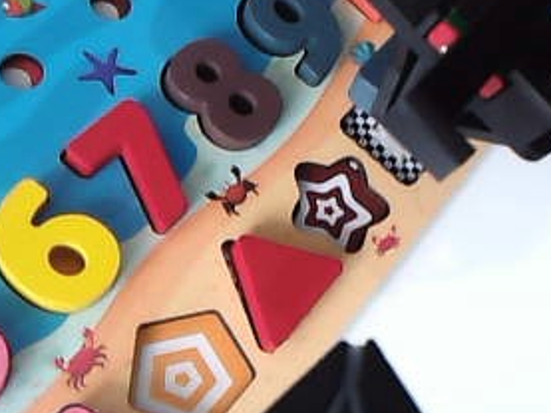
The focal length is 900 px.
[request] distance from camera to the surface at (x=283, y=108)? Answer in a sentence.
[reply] The surface at (x=283, y=108) sits about 13.1 in away.
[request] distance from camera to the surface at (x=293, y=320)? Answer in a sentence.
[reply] The surface at (x=293, y=320) sits about 11.8 in away.
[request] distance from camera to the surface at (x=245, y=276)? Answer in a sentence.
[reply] The surface at (x=245, y=276) sits about 11.9 in away.
